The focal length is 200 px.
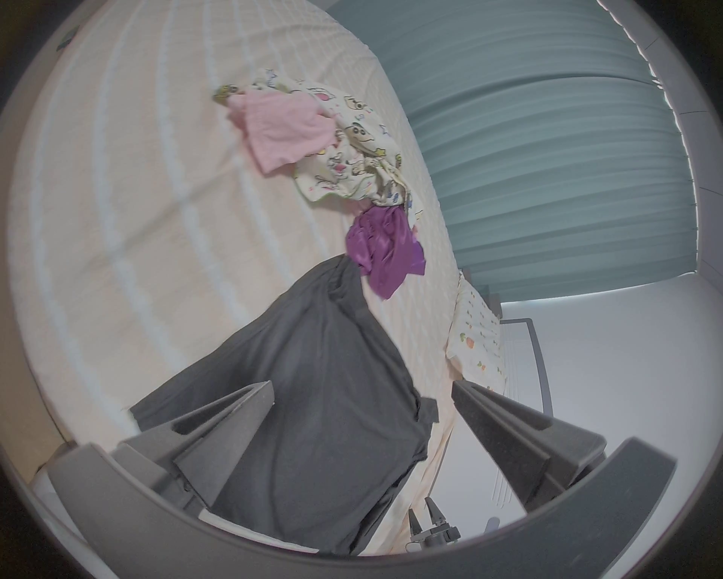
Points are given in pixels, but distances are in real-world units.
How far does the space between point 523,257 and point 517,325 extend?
1.806 feet

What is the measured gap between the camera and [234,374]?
0.519ft

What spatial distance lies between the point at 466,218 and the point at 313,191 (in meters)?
1.402

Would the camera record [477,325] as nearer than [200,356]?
No

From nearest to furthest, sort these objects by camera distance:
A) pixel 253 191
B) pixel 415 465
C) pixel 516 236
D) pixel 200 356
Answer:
pixel 200 356, pixel 253 191, pixel 415 465, pixel 516 236

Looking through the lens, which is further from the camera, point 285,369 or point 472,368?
point 472,368

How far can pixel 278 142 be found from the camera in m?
0.198

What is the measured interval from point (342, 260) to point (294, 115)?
21.1cm

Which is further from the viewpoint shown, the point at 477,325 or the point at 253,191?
the point at 477,325

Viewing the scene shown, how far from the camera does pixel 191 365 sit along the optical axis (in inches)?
5.29

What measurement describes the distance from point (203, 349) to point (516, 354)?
49.68 inches

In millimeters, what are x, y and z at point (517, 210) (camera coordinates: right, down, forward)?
(1094, -556, 1080)

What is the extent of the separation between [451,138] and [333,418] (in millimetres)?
1650

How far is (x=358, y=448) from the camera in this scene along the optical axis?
278mm

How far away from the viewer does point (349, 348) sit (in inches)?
11.47

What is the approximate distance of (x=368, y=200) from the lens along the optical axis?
13.15 inches

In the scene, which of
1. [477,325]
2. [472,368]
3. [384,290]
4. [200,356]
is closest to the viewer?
[200,356]

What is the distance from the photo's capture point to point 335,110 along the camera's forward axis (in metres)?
0.242

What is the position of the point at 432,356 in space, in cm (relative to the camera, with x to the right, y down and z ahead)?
(23.0, 21.7, 59.3)

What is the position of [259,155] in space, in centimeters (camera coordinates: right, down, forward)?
(-12.4, -16.2, 19.2)

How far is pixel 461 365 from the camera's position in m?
0.690

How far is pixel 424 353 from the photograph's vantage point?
1.781ft

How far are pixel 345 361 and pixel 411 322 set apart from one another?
0.261 metres
